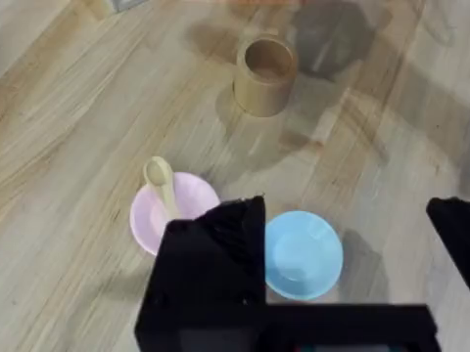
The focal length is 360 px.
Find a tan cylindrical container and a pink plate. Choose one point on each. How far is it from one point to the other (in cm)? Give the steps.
Tan cylindrical container: pixel (265, 57), depth ≈ 35.4 cm
Pink plate: pixel (196, 196), depth ≈ 32.9 cm
Gap in the image plane ≈ 15.1 cm
Depth gap = 35.4 - 32.9 = 2.5 cm
Distance = √(gap in the image plane² + depth gap²) = √(15.1² + 2.5²) = 15.3 cm
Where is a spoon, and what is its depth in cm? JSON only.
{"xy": [157, 169], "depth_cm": 32.3}
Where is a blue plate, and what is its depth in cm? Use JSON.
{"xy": [303, 243], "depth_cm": 32.9}
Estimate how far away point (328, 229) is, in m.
0.330
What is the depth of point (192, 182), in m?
0.330
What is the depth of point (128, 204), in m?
0.325
